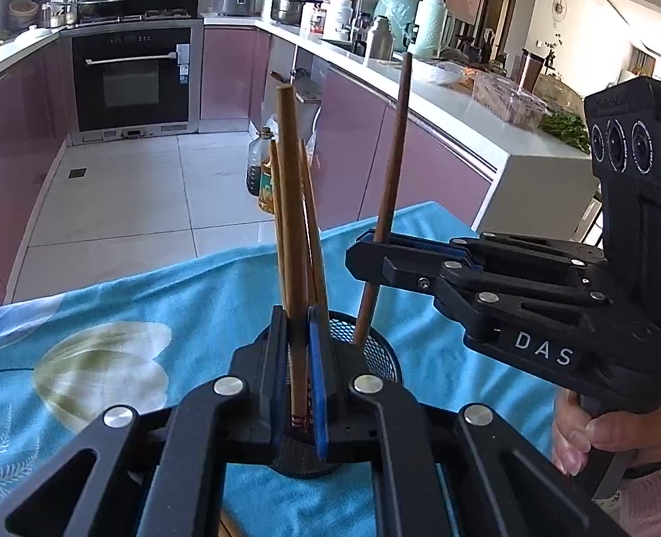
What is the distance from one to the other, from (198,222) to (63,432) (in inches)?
56.45

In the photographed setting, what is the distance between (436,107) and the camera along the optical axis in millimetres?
725

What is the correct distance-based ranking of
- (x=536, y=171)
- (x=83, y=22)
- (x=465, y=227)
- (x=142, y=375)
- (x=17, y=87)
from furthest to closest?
(x=83, y=22) > (x=17, y=87) > (x=536, y=171) > (x=465, y=227) > (x=142, y=375)

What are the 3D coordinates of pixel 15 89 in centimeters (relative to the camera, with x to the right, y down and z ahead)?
(-128.8, -69.7, 89.7)

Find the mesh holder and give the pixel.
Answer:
[374,348]

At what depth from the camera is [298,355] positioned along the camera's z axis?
11.8 centimetres

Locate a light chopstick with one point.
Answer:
(292, 246)

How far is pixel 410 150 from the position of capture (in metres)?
0.86

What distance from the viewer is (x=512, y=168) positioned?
0.61 metres

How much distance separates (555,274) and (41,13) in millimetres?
2847

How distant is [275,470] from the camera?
0.23 metres

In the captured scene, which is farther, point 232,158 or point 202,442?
point 232,158

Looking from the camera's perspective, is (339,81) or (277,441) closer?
(277,441)

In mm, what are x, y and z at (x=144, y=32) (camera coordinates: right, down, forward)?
(-1062, -1353, 1533)

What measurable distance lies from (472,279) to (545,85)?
2.38 metres

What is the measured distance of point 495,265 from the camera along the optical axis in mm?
158

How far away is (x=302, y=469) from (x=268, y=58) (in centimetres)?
217.1

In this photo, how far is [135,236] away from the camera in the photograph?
137.8 centimetres

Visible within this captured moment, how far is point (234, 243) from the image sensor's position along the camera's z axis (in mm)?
1488
